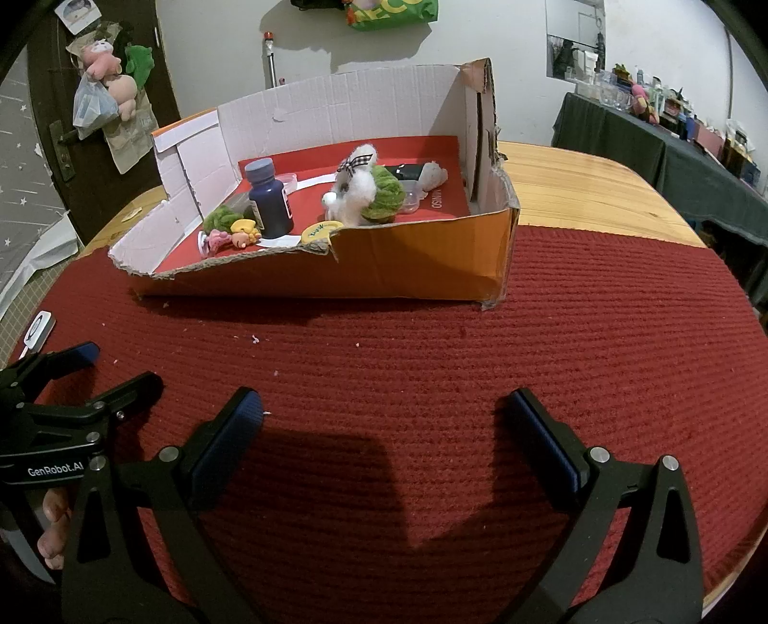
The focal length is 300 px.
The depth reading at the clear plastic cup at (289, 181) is 27.7 cm.
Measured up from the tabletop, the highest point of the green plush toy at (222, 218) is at 3.3 cm.
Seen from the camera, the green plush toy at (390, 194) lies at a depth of 18.0 cm.
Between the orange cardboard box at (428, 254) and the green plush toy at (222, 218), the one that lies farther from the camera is the green plush toy.
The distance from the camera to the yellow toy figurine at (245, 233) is 19.3 cm.
